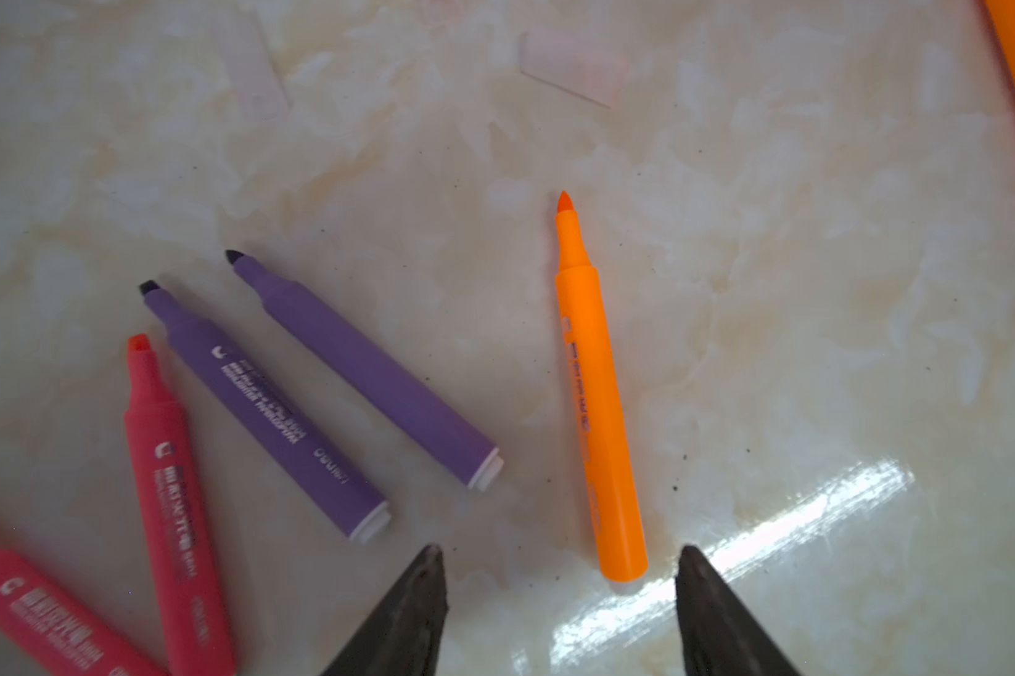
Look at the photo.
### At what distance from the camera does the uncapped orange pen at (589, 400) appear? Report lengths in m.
0.135 m

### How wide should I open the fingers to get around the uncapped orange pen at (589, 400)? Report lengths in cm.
1.6 cm

